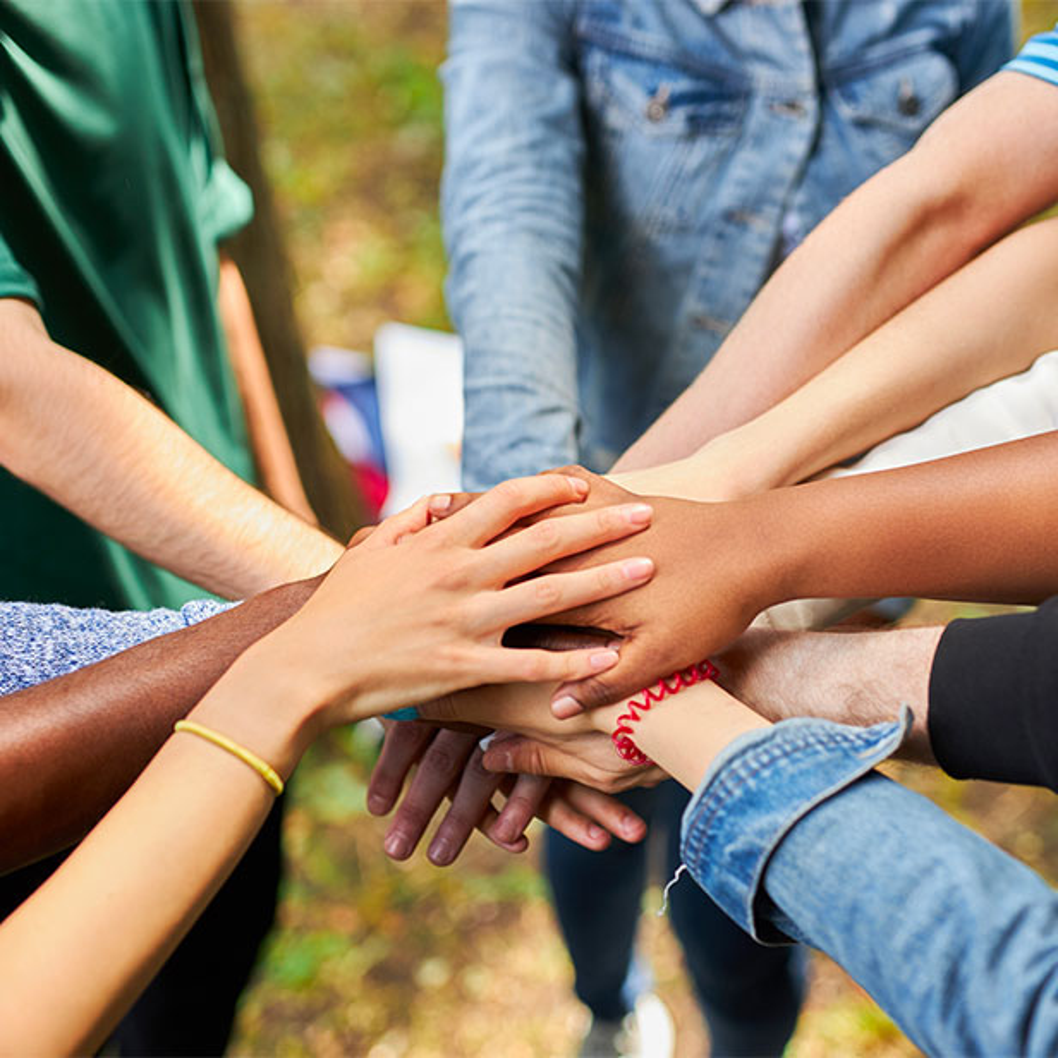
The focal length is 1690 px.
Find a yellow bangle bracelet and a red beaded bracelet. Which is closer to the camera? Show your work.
Yellow bangle bracelet: at (234, 751), depth: about 73.9 cm
Red beaded bracelet: at (650, 701), depth: about 82.0 cm
Depths: 73.9 < 82.0
Closer: yellow bangle bracelet
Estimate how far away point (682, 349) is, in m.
1.144
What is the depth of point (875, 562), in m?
0.826
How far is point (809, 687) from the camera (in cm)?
84.2
